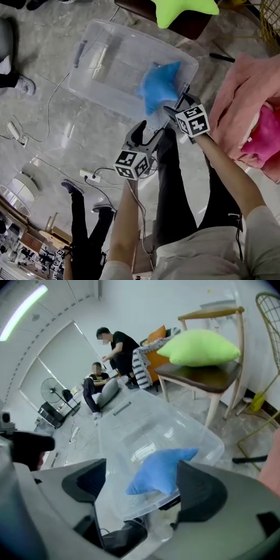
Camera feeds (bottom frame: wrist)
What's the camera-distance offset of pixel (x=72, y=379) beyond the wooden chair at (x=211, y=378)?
2.093 meters.
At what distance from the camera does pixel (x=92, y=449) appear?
0.873 meters.
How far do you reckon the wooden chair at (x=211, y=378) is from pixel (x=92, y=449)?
1.155 meters.
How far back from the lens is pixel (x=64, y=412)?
2.741 meters.
